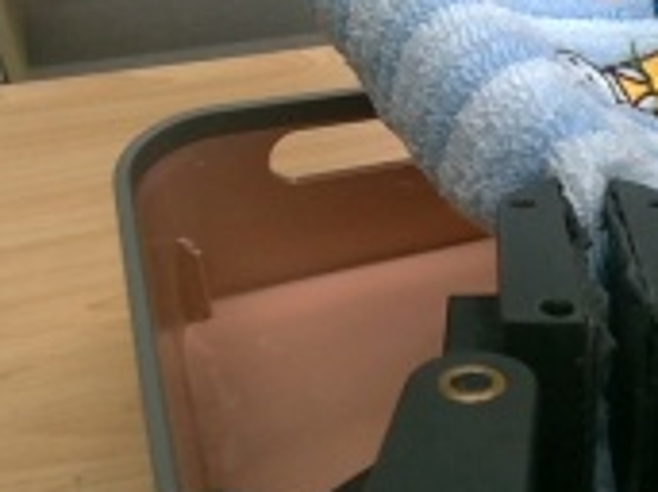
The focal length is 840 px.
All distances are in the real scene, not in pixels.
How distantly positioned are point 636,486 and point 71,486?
258mm

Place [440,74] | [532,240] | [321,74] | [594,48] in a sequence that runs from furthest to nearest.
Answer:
[321,74] > [594,48] > [440,74] > [532,240]

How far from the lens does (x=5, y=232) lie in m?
0.401

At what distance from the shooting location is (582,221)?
0.112 metres

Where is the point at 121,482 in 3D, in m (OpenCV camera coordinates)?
(-0.068, 0.079, 0.305)

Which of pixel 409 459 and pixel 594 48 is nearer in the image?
pixel 409 459

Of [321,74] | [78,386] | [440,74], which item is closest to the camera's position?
[440,74]

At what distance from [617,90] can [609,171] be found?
6.8 cm

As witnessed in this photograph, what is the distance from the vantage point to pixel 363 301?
0.358 meters

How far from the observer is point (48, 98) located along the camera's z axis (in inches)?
18.94

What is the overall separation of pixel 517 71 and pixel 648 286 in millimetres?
59

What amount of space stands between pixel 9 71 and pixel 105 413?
4.112ft

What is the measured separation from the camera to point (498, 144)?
0.127m

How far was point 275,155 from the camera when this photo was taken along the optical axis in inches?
17.37

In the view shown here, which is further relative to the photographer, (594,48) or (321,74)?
(321,74)

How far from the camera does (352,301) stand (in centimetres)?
35.8

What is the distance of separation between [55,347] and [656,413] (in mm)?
305

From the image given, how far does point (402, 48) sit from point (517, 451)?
101 mm

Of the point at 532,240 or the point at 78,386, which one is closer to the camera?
the point at 532,240

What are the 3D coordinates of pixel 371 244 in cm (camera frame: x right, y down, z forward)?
(1.9, -0.1, 36.7)

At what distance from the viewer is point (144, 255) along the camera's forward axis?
271mm

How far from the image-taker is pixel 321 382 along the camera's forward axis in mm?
329

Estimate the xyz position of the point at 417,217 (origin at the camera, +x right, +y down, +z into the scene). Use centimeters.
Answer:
(3.9, -1.3, 36.4)
